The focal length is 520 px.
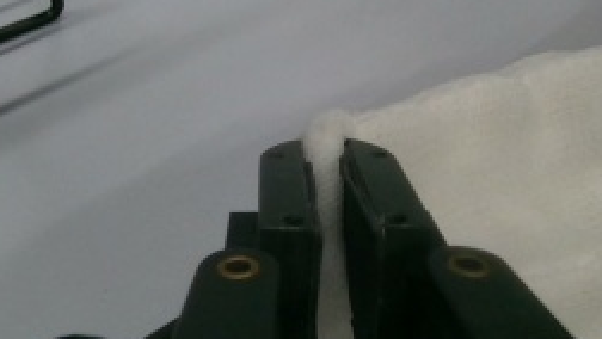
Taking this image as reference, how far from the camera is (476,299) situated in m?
0.06

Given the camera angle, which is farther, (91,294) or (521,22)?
(521,22)

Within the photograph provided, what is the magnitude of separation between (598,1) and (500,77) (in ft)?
0.49

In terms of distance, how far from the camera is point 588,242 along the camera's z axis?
12.1 cm

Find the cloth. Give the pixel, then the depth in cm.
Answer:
(538,180), 11.8 cm

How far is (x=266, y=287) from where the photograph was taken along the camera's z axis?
2.57 inches

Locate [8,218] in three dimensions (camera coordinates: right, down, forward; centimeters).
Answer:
(-7.8, 1.3, 13.4)

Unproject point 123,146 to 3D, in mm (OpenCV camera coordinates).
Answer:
(-53, -7, 151)

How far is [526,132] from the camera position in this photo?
0.12m

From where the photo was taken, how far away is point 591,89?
0.12 meters

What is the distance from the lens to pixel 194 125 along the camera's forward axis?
6.29 inches

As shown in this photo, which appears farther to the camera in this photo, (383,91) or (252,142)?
(383,91)

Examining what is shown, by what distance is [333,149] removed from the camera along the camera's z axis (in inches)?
4.02

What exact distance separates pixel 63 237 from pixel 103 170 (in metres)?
0.02

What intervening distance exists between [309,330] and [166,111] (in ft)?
0.33

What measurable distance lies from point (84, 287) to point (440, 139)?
0.09 m

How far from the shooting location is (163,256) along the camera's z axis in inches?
5.40

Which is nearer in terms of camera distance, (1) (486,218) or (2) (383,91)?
(1) (486,218)
